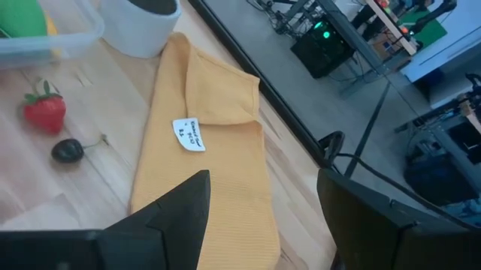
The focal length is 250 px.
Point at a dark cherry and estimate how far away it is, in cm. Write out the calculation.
Location: (68, 151)
Edge pixels: (67, 139), (67, 163)
Size in the image = 163 − 139 = 24 px
True size ≈ 2.2 cm
Depth = focal length × true size / size in the image = 250 × 2.2 / 24 = 22.9 cm
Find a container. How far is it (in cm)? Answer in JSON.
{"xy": [34, 51], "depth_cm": 23.9}
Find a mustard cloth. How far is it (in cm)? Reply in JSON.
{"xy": [206, 91], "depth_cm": 36.8}
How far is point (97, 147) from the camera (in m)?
0.258
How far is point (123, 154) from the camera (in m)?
0.271
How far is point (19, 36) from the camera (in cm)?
23.5
